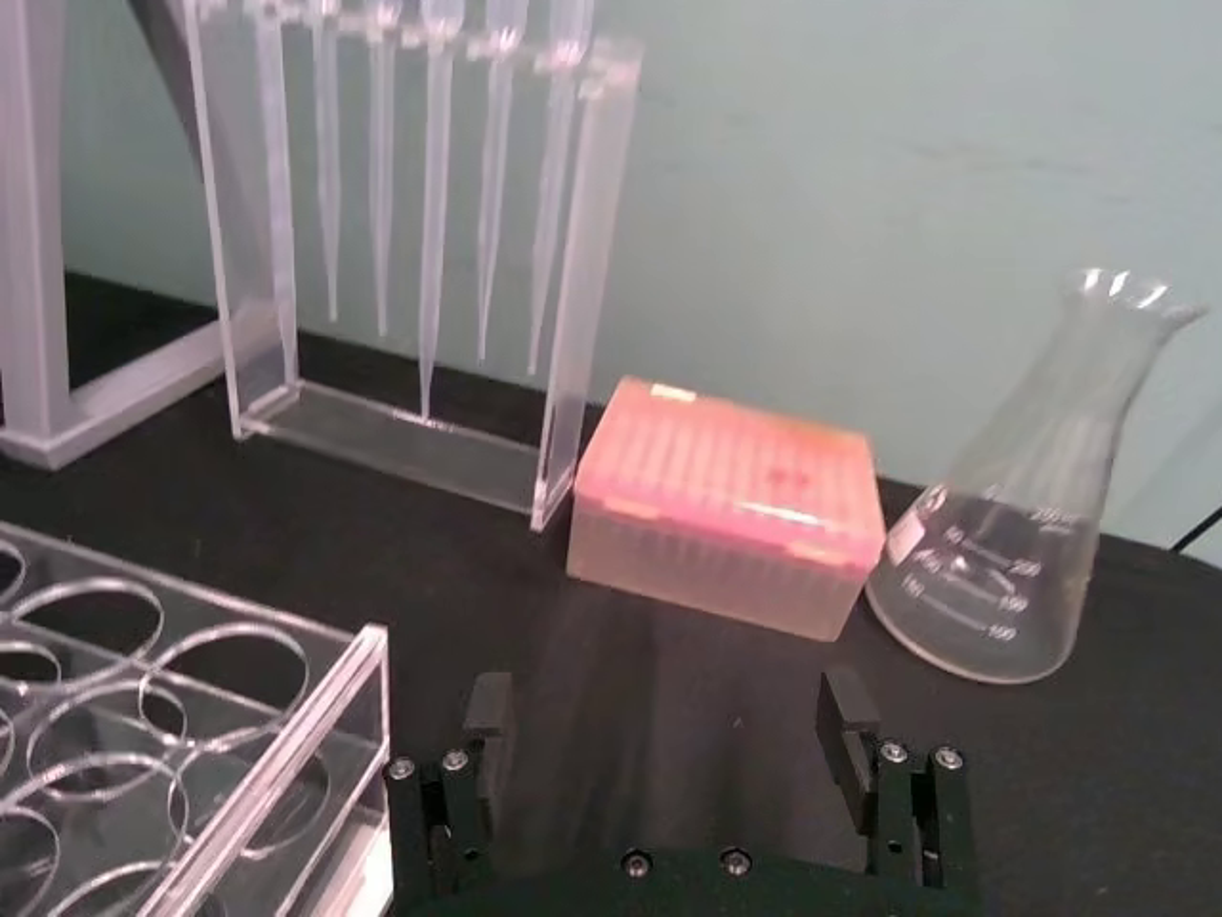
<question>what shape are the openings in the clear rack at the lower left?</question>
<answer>The openings are round.</answer>
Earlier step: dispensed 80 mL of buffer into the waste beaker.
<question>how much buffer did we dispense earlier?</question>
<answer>We dispensed 80 mL of buffer.</answer>
<question>At what distance from the camera does the pink tip box near [730, 501] appear? A rough figure will do.</question>
<answer>28 centimeters or so.</answer>
<question>how wide would u say the pink tip box near [730, 501] is
A rough figure will do.</question>
<answer>12 centimeters or so.</answer>
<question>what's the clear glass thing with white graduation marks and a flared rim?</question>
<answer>an Erlenmeyer flask</answer>
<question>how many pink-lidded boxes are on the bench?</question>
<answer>just one</answer>
